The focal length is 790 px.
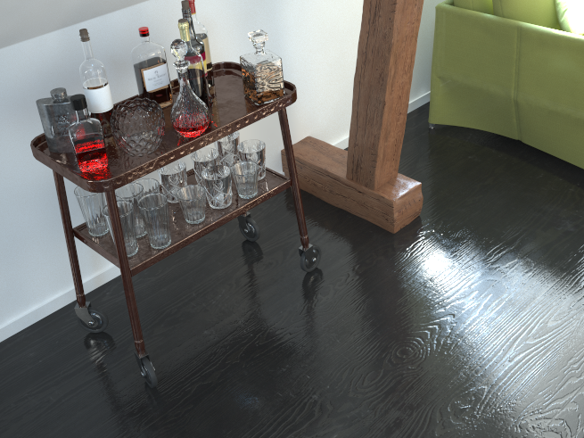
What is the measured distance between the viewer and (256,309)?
9.01 ft

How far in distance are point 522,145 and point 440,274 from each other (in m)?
1.02

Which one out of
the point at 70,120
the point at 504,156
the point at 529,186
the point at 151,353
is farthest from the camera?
the point at 504,156

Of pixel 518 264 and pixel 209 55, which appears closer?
pixel 209 55

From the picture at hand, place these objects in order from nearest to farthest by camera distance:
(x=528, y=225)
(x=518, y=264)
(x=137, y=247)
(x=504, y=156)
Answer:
(x=137, y=247) < (x=518, y=264) < (x=528, y=225) < (x=504, y=156)

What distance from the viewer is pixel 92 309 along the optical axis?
266cm

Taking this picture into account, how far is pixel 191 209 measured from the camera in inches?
96.2

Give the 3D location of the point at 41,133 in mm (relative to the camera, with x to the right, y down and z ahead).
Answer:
(-794, -273, 2543)

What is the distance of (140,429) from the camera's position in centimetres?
235

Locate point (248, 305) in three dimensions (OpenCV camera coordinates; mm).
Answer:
(-150, 299, 2765)

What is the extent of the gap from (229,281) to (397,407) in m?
0.84

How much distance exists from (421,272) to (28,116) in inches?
56.1

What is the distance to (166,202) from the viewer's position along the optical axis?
2317mm

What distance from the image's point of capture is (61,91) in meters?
2.21

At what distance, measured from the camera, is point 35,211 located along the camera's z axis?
263 centimetres

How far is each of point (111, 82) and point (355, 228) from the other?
3.54ft

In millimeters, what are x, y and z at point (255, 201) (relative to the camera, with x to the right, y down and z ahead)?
(-117, -58, 2567)

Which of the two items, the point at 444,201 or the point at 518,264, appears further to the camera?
the point at 444,201

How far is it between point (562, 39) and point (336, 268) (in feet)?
4.16

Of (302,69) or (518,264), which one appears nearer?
(518,264)

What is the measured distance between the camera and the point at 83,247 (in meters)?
2.82

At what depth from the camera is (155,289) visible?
2.88m

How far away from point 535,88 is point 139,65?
5.58ft
